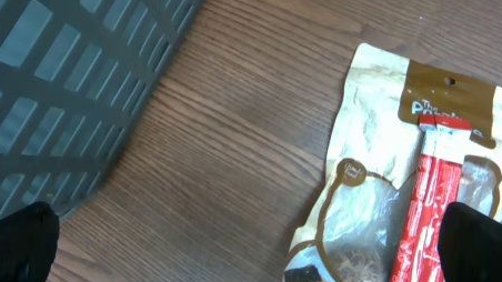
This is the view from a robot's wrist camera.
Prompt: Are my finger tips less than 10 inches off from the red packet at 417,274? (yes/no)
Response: Yes

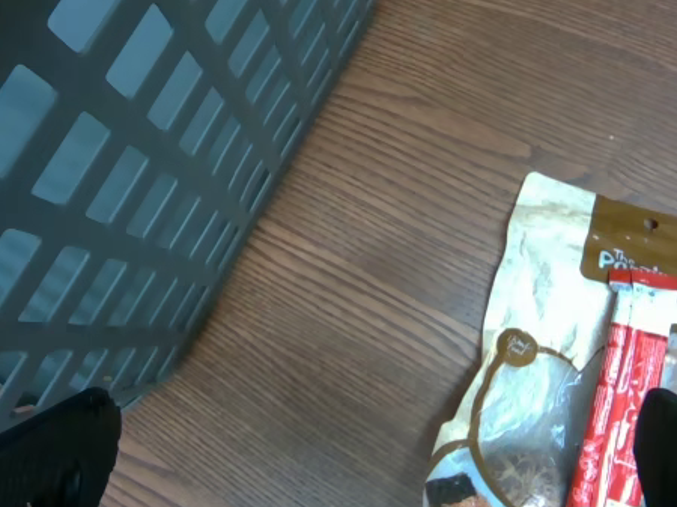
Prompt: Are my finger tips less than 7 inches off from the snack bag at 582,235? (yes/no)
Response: No

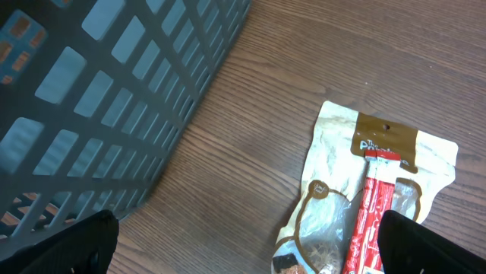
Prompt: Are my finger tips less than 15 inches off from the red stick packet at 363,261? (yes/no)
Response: Yes

